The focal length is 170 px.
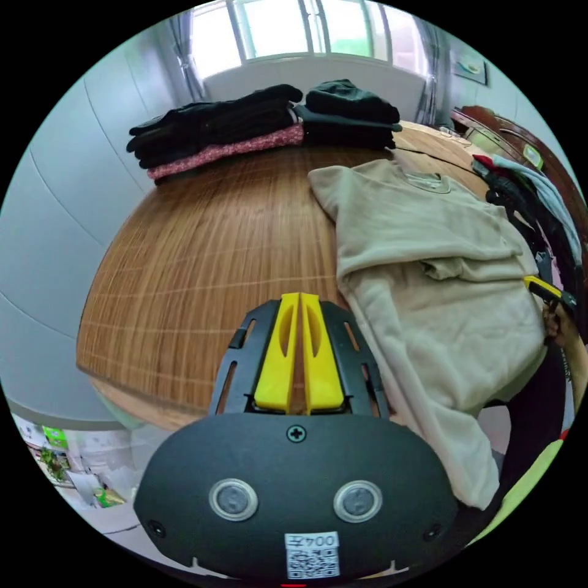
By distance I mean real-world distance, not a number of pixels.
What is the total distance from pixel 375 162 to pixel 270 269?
483 mm

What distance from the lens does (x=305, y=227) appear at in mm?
327

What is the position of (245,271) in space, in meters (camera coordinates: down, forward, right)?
(-0.048, 0.291, -0.088)

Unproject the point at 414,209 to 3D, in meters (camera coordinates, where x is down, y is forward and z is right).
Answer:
(-0.219, 0.327, 0.288)

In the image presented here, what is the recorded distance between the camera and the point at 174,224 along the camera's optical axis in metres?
0.39

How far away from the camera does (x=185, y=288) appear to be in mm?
290

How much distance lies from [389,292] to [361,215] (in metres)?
0.18

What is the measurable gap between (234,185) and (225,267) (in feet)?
1.02

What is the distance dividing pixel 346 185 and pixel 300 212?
121mm

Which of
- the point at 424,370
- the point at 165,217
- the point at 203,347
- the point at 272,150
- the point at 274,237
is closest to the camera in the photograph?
the point at 424,370

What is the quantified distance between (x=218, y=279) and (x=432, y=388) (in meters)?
0.38

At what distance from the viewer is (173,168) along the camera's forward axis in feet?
1.58

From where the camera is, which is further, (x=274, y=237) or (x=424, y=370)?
(x=274, y=237)

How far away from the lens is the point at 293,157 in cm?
48.1

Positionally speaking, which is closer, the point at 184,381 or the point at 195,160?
the point at 184,381

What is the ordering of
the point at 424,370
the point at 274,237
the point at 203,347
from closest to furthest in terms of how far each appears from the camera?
the point at 424,370, the point at 203,347, the point at 274,237

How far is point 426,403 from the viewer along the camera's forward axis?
157 millimetres

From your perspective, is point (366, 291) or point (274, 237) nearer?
point (366, 291)

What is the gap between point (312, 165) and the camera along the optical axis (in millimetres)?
447

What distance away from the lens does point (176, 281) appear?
0.984 feet

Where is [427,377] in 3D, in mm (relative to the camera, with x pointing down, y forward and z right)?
(111, 187, 186)

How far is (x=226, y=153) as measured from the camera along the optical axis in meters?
0.48

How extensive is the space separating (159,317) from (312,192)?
439 millimetres
